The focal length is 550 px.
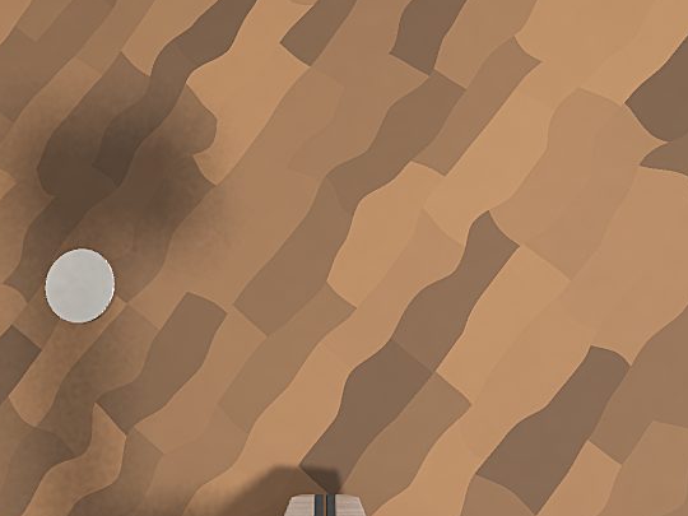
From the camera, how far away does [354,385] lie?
142 mm

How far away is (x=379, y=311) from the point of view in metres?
0.144

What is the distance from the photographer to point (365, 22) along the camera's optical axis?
0.500 feet

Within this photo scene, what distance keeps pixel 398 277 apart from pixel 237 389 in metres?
0.052

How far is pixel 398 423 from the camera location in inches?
5.52

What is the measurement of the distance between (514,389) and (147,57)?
0.136 metres

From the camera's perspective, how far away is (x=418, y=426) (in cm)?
14.0

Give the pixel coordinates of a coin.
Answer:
[80, 286]

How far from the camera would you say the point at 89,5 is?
0.534 feet

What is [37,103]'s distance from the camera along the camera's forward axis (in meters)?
0.161

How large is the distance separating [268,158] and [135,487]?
0.096m

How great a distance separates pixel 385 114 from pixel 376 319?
0.055 m

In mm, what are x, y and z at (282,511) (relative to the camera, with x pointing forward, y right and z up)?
(141, -16, -65)

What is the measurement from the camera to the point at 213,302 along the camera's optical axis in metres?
0.149

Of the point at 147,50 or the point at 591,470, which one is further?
the point at 147,50

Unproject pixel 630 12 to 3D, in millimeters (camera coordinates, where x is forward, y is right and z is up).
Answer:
(145, 74, 63)
